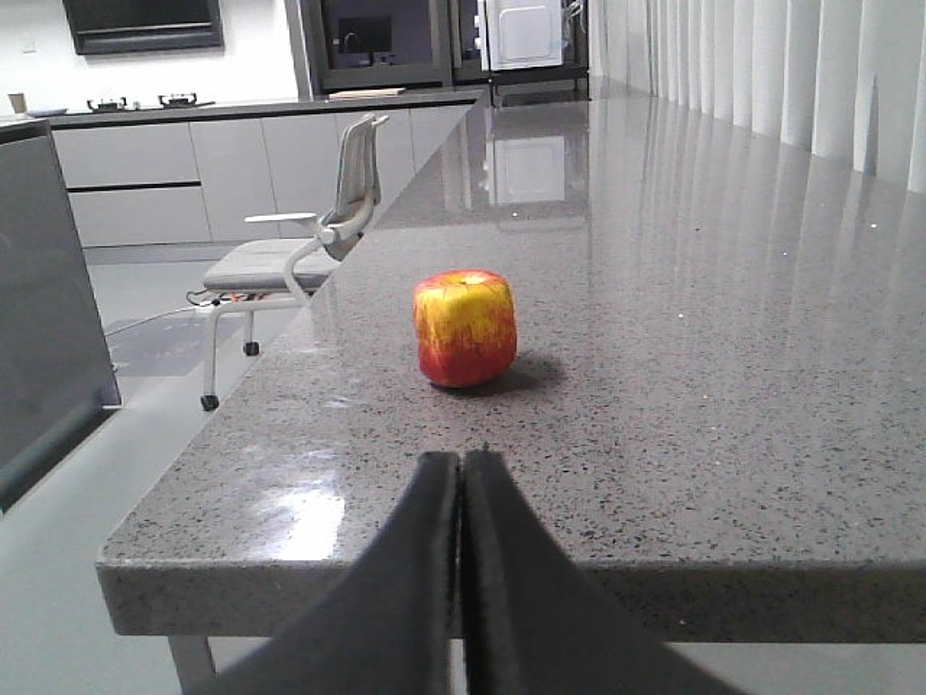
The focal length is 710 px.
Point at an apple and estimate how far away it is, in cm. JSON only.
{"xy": [465, 307], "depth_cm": 42.0}
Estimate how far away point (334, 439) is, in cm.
39.6
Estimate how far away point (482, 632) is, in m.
0.078
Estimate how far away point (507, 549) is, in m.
0.089
